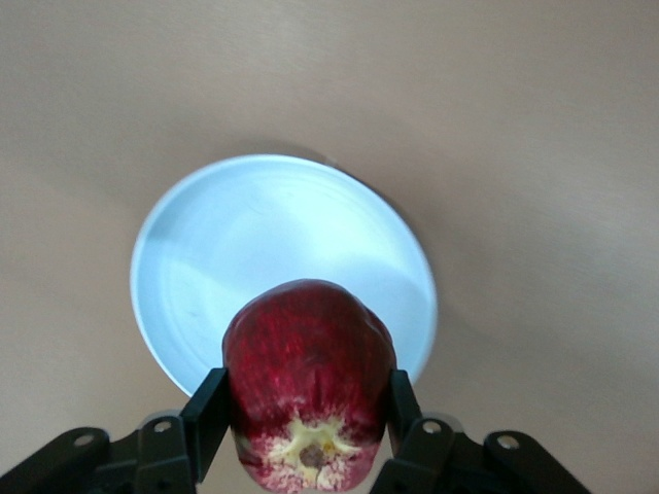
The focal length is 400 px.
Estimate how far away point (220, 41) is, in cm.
23.7
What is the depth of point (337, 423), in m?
0.12
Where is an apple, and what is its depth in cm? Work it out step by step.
Position in the image: (310, 357)
Opposite edges: (231, 395), (388, 377)
Span in the image = sqrt((388 - 231)^2 + (395 - 377)^2) = 158 px
Real span: about 5.5 cm
Depth = focal length * real span / span in the image = 400 * 5.5 / 158 = 13.9 cm
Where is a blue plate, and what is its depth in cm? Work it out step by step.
Position in the image: (252, 223)
Opposite edges: (131, 280), (426, 261)
Span in the image = sqrt((426 - 131)^2 + (280 - 261)^2) = 296 px
Real span: about 19.4 cm
Depth = focal length * real span / span in the image = 400 * 19.4 / 296 = 26.2 cm
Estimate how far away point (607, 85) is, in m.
0.22
